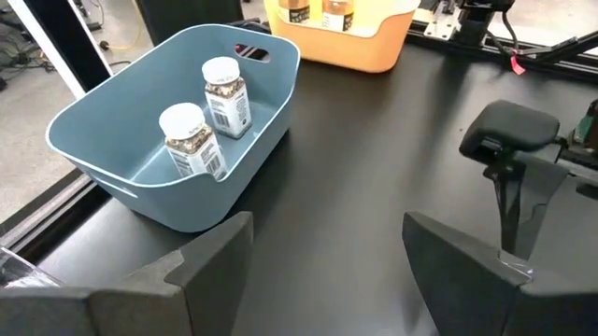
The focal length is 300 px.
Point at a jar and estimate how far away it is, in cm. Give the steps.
Position in the image: (192, 143)
Edges: (170, 155), (213, 133)
Span in the image = sqrt((213 - 170)**2 + (155 - 133)**2) = 48 px
Actual span ~ 5.5 cm
Distance from the camera = focal length * actual span / span in the image = 300 * 5.5 / 48 = 34.4 cm
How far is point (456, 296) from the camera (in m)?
0.076
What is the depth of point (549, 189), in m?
0.182
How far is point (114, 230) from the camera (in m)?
0.363
